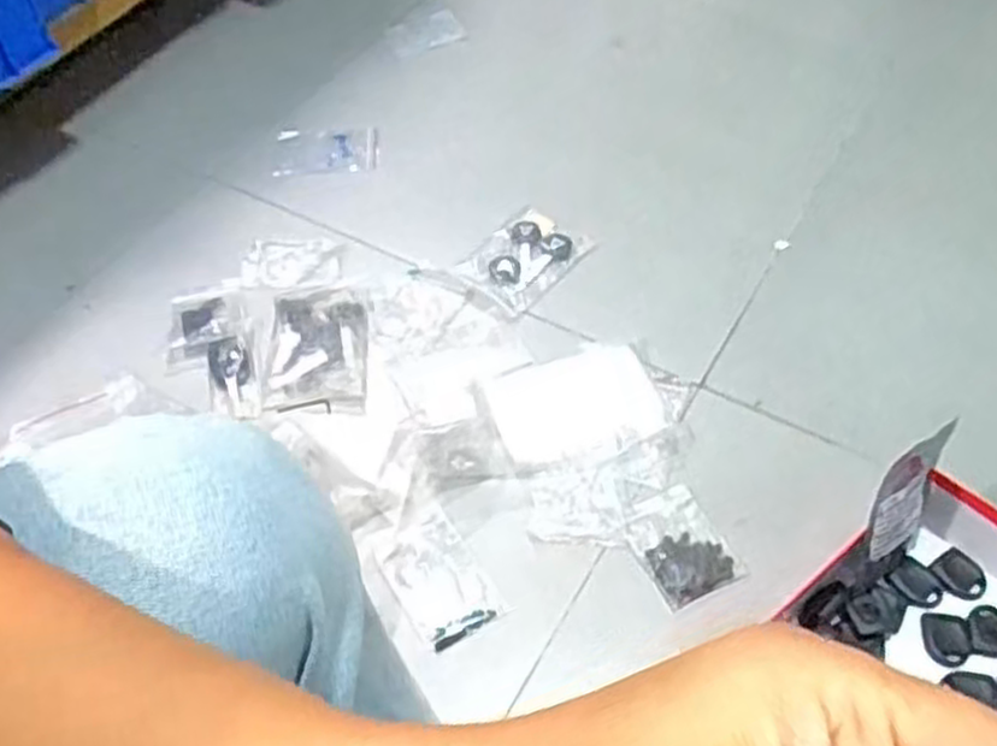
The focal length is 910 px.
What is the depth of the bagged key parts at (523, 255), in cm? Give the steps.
Edges: (452, 272), (594, 246)
Real size ≈ 14.8 cm
Size in the image = sqrt((594 - 452)^2 + (272 - 246)^2) = 144 px
Depth = focal length * real size / size in the image = 910 * 14.8 / 144 = 93.5 cm
